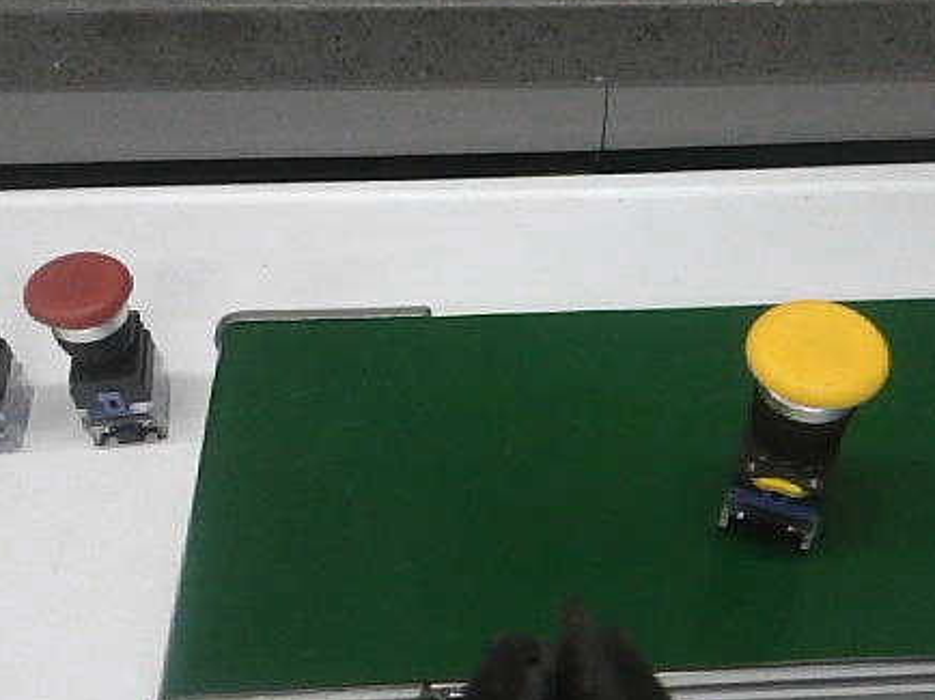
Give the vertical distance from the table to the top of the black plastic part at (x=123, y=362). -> 5.5 cm.
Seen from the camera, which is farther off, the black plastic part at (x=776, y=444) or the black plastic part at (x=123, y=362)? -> The black plastic part at (x=123, y=362).
